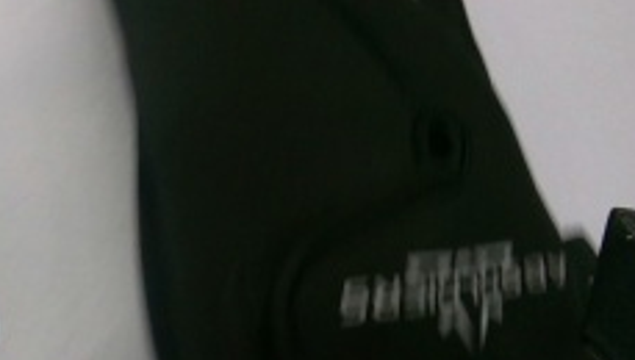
Is the spot at <300, 336> at less than 17 centimeters from the camera? Return a boolean.
true
Is the spot at <633, 231> at less than 10 centimeters from the camera? Return a boolean.
true
Is the spot at <533, 325> at less than 30 centimeters from the camera? Return a boolean.
true
Is the spot at <533, 95> at less than 10 centimeters from the camera? Return a boolean.
false
Is the spot at <478, 12> at less than 30 centimeters from the camera? Return a boolean.
true
